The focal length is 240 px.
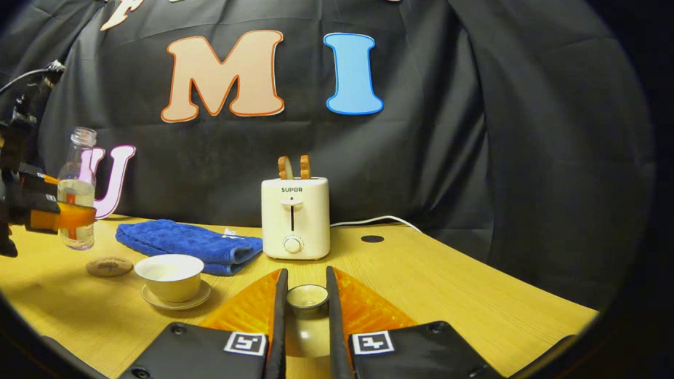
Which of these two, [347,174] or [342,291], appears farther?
[347,174]

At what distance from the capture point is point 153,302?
0.614 feet

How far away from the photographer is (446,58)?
1.941ft

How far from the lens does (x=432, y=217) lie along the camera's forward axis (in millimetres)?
673

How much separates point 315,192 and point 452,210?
46.3 cm

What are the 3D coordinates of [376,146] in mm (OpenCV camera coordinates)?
(114, -134, 641)

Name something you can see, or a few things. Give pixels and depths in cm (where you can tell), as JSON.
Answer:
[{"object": "blue towel", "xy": [185, 244]}, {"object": "toaster", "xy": [291, 216], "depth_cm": 41.0}, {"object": "teacup lid", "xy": [307, 297], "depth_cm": 11.8}, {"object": "table", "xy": [462, 296], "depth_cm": 24.9}, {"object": "coaster", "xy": [109, 266]}]

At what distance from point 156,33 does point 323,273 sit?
1012mm

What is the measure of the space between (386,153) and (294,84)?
0.348 metres

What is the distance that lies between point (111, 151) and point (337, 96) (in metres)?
0.798

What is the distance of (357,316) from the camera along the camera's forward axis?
0.086m

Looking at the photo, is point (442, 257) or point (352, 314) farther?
point (442, 257)

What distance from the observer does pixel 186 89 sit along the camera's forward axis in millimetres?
534

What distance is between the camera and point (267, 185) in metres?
0.418

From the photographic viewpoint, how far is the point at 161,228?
1.440 ft

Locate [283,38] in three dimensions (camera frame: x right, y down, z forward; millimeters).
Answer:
(-152, -531, 572)

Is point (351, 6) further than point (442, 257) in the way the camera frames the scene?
Yes

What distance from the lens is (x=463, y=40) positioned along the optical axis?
578mm
